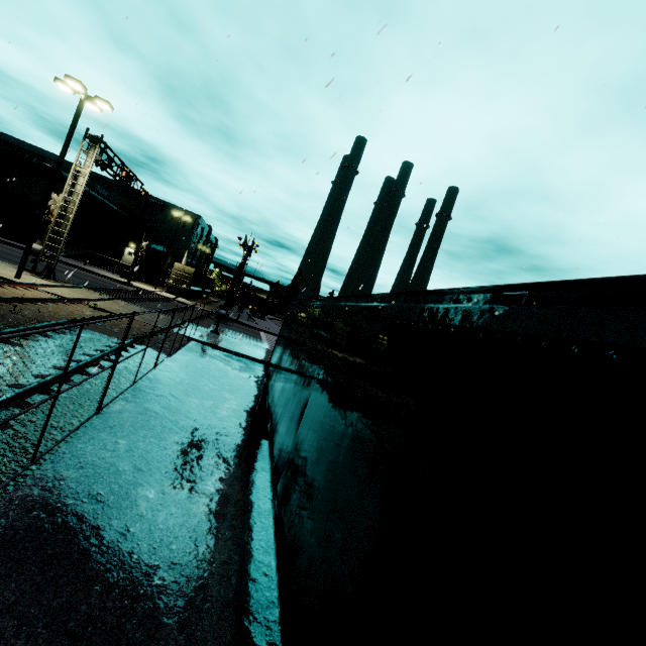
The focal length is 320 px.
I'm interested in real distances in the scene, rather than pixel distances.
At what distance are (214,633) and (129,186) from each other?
27.6 metres

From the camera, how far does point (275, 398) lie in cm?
720

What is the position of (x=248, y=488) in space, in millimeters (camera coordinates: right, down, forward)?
(-1480, 3291, 6441)

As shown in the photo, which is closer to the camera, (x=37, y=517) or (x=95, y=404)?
(x=37, y=517)

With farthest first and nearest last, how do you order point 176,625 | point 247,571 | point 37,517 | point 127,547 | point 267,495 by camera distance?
point 267,495, point 247,571, point 127,547, point 37,517, point 176,625

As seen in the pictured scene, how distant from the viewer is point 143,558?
161 inches

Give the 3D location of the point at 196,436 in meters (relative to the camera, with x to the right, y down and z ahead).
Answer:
(-3.04, 2.72, 7.75)

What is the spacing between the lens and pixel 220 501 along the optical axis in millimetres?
5734

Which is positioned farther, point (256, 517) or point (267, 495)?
point (267, 495)

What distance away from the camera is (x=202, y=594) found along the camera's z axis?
3.92 metres

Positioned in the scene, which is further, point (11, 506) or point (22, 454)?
point (22, 454)

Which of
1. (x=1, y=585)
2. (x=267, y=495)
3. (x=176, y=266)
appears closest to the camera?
(x=1, y=585)

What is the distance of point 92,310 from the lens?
1589 centimetres

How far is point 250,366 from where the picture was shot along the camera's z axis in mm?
17797

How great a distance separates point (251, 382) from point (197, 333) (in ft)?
21.8

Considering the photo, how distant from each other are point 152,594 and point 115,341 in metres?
9.72

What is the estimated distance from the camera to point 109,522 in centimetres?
423

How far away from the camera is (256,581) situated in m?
4.36

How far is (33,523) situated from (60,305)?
13329 mm

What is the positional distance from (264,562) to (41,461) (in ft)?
11.5

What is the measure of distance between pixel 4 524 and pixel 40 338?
7.31 m

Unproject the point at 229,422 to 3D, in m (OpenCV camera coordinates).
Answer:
(-2.69, 2.86, 9.29)

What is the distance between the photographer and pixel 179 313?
26859 millimetres
